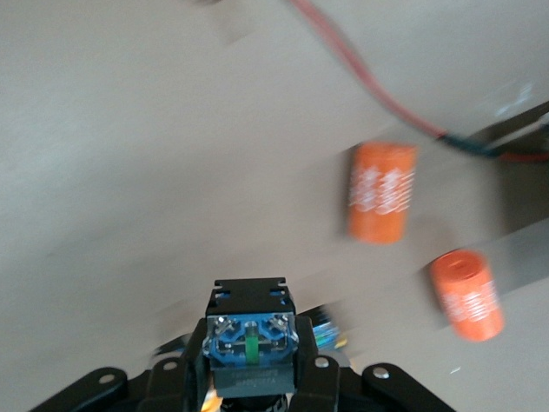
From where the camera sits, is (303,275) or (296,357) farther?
(303,275)

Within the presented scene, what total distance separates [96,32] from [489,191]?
1.196 feet

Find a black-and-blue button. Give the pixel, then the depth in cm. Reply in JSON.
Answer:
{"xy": [251, 340], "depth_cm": 12.7}

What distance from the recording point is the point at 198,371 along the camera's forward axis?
0.126 m

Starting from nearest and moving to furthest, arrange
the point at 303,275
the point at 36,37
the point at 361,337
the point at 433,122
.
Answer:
the point at 36,37 → the point at 433,122 → the point at 303,275 → the point at 361,337

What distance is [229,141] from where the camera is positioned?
0.925 ft

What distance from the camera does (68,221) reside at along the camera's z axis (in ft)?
0.953

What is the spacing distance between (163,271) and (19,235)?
0.125 meters

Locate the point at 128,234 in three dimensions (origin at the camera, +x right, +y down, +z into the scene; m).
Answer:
(-0.130, 0.025, 0.300)

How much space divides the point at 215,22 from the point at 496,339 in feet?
1.449

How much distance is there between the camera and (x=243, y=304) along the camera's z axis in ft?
0.443

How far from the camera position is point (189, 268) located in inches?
12.45

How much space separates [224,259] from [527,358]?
1.267 feet

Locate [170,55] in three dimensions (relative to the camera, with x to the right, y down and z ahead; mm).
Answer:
(-79, -115, 257)

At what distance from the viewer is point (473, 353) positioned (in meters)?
0.389

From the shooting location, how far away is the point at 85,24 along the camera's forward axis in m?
0.245

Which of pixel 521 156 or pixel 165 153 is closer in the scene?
pixel 165 153

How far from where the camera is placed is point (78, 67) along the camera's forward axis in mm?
253
